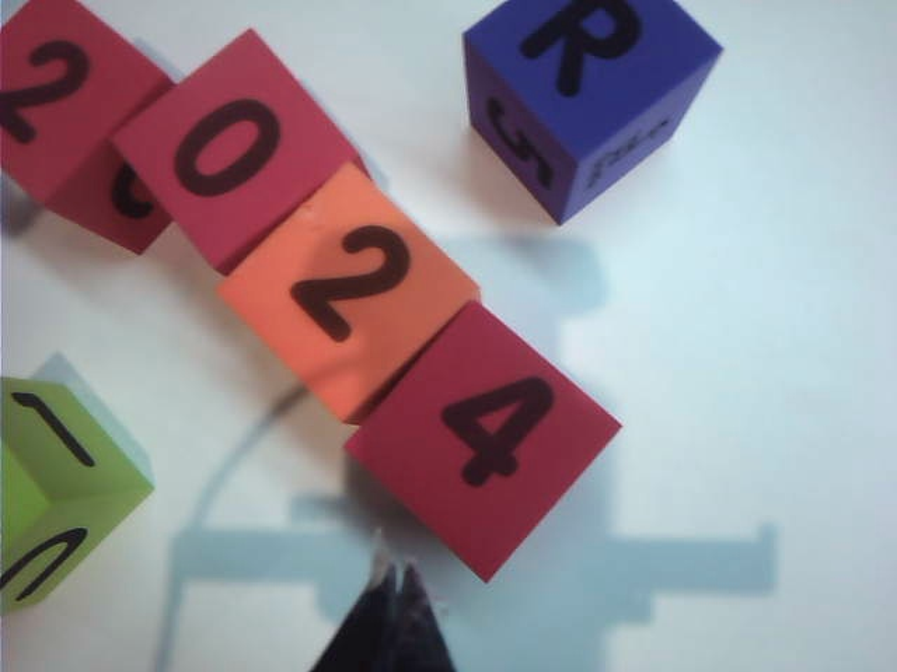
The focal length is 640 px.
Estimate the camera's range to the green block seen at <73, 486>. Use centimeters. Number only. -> 17.6
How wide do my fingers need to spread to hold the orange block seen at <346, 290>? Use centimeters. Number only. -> 4.9
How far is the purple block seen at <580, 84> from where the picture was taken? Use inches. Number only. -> 6.8
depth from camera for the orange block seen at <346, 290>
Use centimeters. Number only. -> 16.7
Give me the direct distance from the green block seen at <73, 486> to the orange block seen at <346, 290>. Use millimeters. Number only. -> 94
